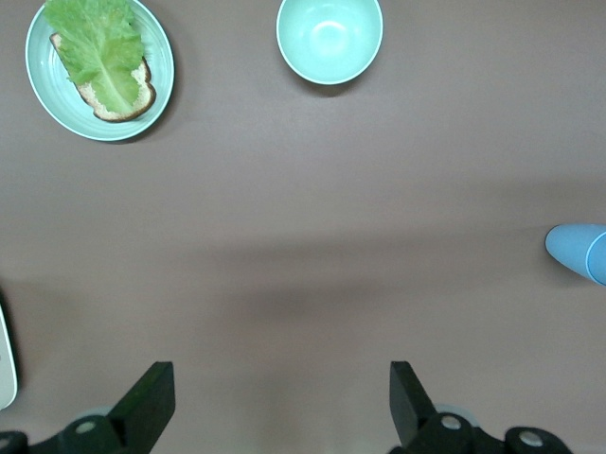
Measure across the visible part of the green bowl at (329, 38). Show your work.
Actual span ≈ 13.5 cm
Opposite edges: (277, 42), (380, 42)
Span in pixels = 380 - 277 = 103 px
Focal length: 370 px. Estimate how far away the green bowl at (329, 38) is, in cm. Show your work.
Distance = focal length · actual span / span in pixels = 370 · 13.5 / 103 = 48.5 cm
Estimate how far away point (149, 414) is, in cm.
12.7
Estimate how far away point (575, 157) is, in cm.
54.7
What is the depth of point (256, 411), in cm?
62.6
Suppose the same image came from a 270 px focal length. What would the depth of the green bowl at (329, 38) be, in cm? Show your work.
Distance = focal length · actual span / span in pixels = 270 · 13.5 / 103 = 35.4 cm
